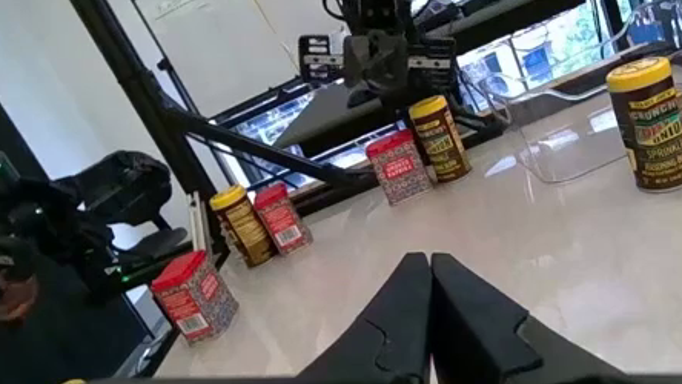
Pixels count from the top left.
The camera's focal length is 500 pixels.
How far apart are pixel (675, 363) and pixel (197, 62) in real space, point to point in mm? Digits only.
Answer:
3571
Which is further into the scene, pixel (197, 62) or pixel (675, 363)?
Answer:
pixel (197, 62)
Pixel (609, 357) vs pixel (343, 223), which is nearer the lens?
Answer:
pixel (609, 357)
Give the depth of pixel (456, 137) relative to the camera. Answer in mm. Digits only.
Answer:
647
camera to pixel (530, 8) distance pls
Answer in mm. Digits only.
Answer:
967
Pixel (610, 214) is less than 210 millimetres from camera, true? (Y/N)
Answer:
N
